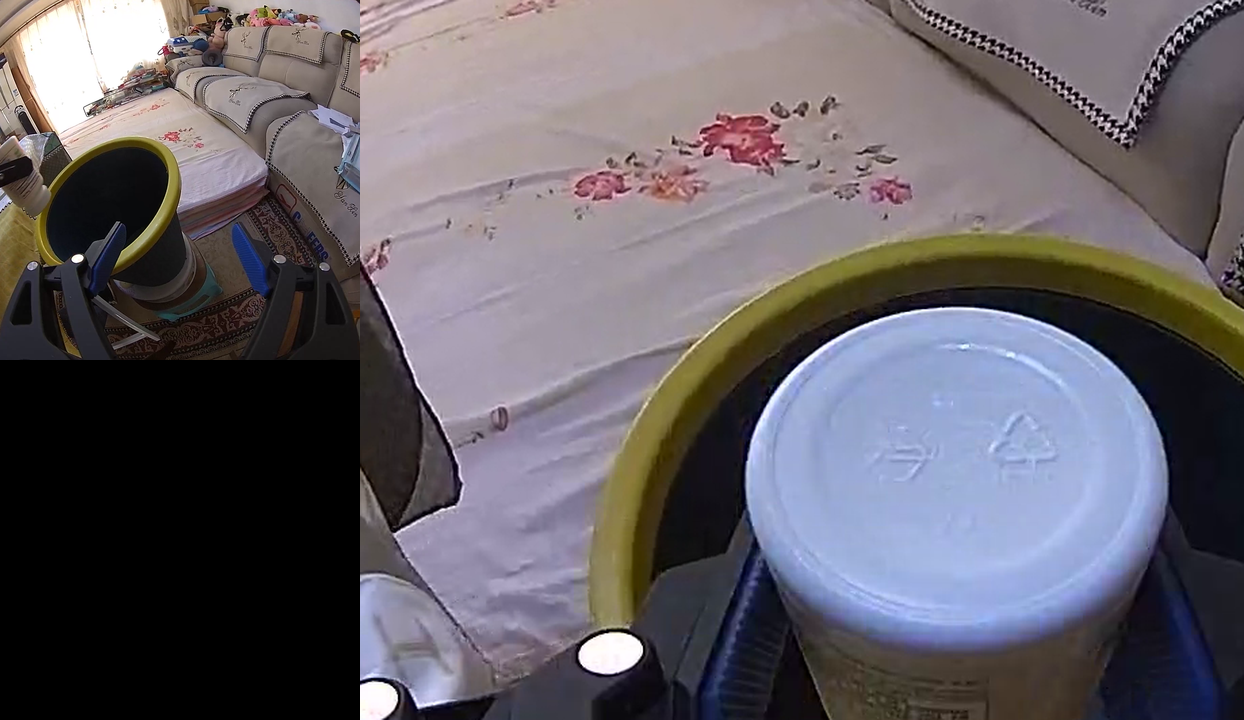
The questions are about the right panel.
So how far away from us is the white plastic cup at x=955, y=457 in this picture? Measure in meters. 0.090 m
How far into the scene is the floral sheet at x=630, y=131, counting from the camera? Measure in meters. 1.179 m
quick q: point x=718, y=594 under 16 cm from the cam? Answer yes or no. yes
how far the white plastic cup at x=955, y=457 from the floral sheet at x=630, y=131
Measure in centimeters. 117.3 cm
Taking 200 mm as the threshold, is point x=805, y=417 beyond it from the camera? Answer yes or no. no
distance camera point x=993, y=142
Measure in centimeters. 109.6 cm
